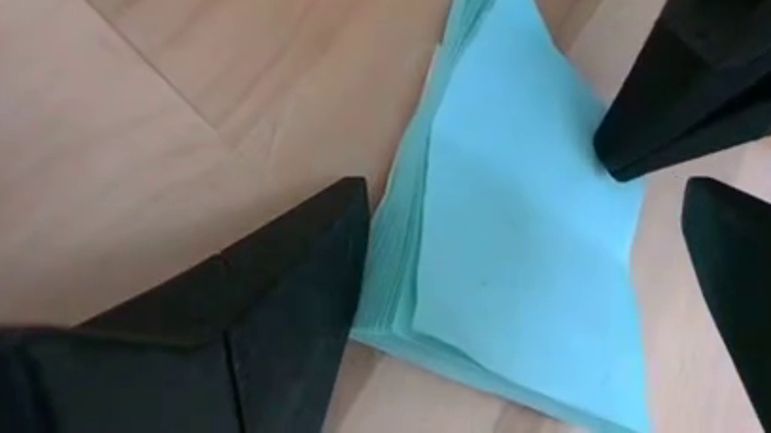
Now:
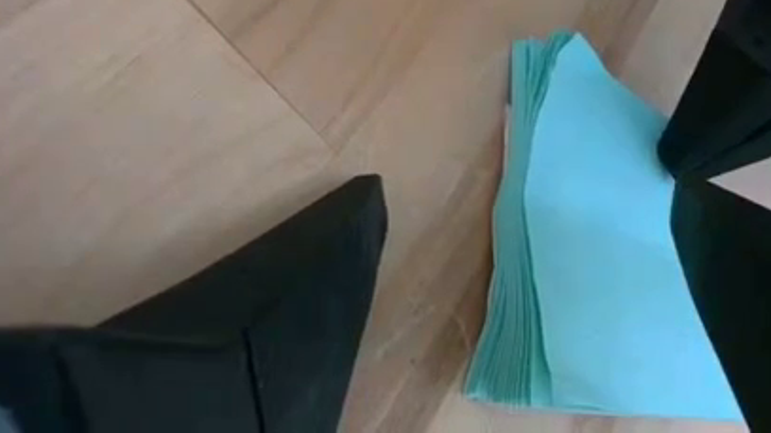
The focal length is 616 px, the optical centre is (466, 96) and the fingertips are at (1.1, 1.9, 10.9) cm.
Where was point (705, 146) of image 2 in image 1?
[643, 139]
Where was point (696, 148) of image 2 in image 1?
[633, 141]
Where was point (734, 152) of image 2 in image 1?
[672, 146]
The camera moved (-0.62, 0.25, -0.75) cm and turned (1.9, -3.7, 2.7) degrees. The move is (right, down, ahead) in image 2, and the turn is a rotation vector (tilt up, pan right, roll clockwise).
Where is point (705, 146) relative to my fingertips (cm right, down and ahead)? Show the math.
In image 1: (643, 139)
Lens distortion: small
Corrected for the turn = (643, 139) rotated by (-1.9, 3.7, -2.7) degrees = (690, 151)
Shift in x = 690 − 705 = -15 px
Pixels from centre = 690 − 466 = 224 px
Depth = (focal length × move right − pixels from centre × move ahead) ÷ shift = (616 × (-0.62) − 224 × (-0.75)) ÷ (-15) = (-381.92 − (-168)) ÷ (-15) = -213.92 ÷ (-15) = 14.3 cm
Right of the camera = (x − centre x) × depth ÷ focal length = (705 − 466) × 14.3 ÷ 616 = 5.5 cm
Down from the camera = (y − centre y) × depth ÷ focal length = (146 − 96) × 14.3 ÷ 616 = 1.2 cm
Offset = (right, down, depth) − fingertips = (5.5, 1.2, 14.3) − (1.1, 1.9, 10.9) = (4.4, -0.7, 3.4) cm
If I closed now, would that point be between the fingertips? no
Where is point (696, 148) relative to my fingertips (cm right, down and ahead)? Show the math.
In image 1: (633, 141)
Lens distortion: small
Corrected for the turn = (633, 141) rotated by (-1.9, 3.7, -2.7) degrees = (680, 154)
Shift in x = 680 − 696 = -16 px
Pixels from centre = 680 − 466 = 214 px
Depth = (focal length × move right − pixels from centre × move ahead) ÷ shift = (616 × (-0.62) − 214 × (-0.75)) ÷ (-16) = (-381.92 − (-160.5)) ÷ (-16) = -221.42 ÷ (-16) = 13.8 cm
Right of the camera = (x − centre x) × depth ÷ focal length = (696 − 466) × 13.8 ÷ 616 = 5.2 cm
Down from the camera = (y − centre y) × depth ÷ focal length = (148 − 96) × 13.8 ÷ 616 = 1.2 cm
Offset = (right, down, depth) − fingertips = (5.2, 1.2, 13.8) − (1.1, 1.9, 10.9) = (4.1, -0.7, 2.9) cm
If I closed now, would that point be between the fingertips? no
